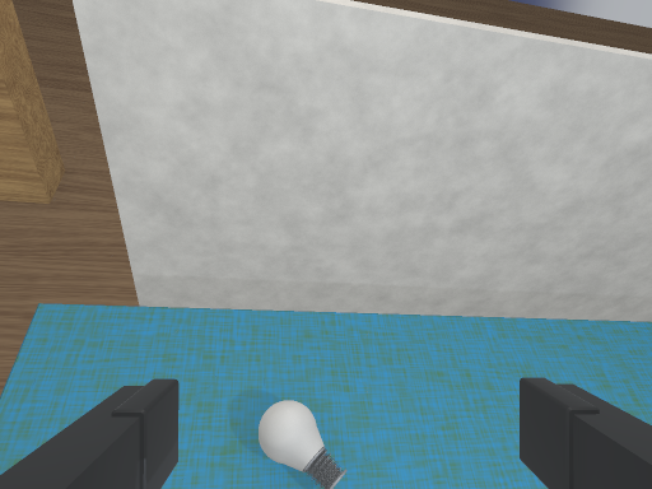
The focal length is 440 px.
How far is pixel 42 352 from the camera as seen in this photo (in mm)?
394

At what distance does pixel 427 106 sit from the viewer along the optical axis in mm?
627

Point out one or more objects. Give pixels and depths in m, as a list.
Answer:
- bulb (297,442): 0.342 m

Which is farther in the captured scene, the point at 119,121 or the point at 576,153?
the point at 576,153

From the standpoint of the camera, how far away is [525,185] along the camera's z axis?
0.764 m

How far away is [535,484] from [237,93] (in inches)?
21.99

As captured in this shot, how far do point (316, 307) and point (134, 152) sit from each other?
523mm

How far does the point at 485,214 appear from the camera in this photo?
812 mm

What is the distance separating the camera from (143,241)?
0.785 metres

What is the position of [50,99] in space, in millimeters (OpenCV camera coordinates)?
(-1223, -641, 1930)

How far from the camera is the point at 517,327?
518mm

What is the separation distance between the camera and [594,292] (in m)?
1.055

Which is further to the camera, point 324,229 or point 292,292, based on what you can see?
point 292,292

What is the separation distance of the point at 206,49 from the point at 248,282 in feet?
1.592

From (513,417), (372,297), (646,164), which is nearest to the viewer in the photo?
(513,417)

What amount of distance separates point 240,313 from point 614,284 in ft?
3.181

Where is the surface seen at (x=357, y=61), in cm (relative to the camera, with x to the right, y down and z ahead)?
(4.1, -23.9, 56.8)

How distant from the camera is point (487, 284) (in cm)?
98.9
